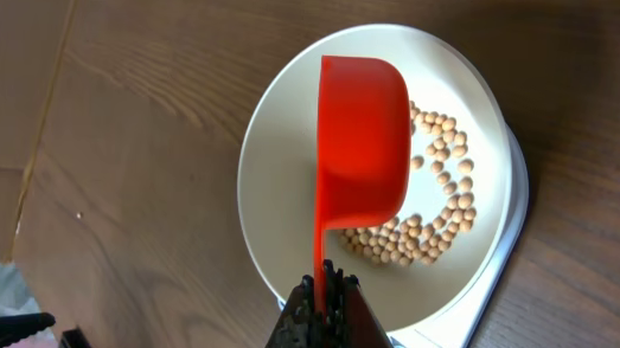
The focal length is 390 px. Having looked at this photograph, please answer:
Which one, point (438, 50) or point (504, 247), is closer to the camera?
point (438, 50)

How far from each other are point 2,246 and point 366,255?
89.8 centimetres

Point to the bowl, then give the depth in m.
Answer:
(285, 203), 0.273 m

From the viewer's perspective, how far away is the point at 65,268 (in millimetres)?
654

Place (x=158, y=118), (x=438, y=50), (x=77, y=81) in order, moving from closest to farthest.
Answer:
1. (x=438, y=50)
2. (x=158, y=118)
3. (x=77, y=81)

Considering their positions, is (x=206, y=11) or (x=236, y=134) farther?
(x=206, y=11)

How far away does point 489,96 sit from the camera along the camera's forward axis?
16.3 cm

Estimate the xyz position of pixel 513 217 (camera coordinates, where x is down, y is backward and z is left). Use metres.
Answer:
(0.026, -0.227, -0.122)

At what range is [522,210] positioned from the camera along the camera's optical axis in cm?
22.9

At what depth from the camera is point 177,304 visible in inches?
17.92

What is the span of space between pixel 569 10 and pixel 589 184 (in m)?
0.11

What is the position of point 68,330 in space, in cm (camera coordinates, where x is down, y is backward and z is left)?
(24.7, -60.5, 38.1)

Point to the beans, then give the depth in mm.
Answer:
(435, 219), 234 mm

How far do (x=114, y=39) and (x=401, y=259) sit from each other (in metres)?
0.60

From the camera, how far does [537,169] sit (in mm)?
241

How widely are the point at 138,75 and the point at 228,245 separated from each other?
1.038 ft

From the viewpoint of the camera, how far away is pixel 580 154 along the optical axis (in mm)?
228

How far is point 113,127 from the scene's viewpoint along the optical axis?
59.7 cm

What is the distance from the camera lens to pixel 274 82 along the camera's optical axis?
0.806 feet

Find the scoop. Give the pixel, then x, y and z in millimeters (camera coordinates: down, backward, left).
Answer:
[357,142], at (-8, -102, -13)
